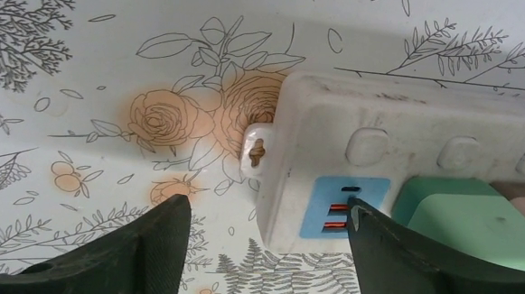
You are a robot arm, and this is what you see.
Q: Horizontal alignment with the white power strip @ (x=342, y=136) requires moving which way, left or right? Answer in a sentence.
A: The white power strip @ (x=342, y=136) is positioned to the gripper's right.
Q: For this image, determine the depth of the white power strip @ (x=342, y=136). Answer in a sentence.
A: In camera coordinates, the white power strip @ (x=342, y=136) has a depth of 13.1 cm.
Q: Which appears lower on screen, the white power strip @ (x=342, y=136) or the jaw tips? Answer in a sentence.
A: The jaw tips are lower in the frame.
